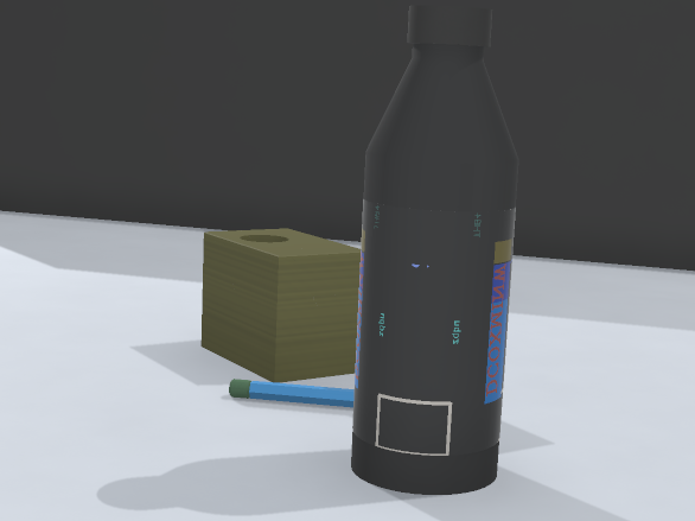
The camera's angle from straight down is 81°.
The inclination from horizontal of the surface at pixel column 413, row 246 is 90°.
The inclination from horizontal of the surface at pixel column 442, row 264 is 90°.
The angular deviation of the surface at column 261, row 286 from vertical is 0°.
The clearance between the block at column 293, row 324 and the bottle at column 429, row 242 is 10.3 cm.
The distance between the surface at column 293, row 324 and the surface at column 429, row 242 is 16.8 cm.
